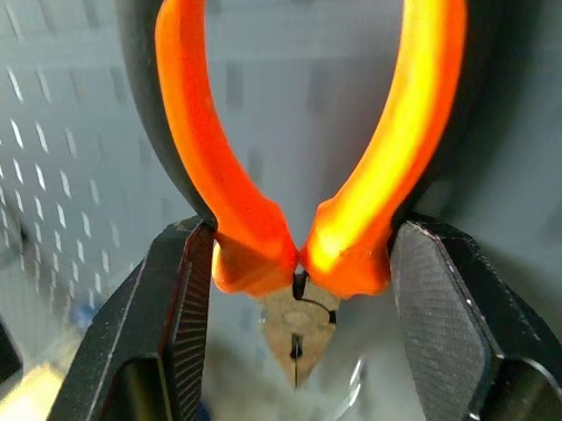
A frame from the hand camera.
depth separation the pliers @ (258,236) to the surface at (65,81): 0.052 m
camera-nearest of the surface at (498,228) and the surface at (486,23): the surface at (486,23)
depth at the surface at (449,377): 0.070 m
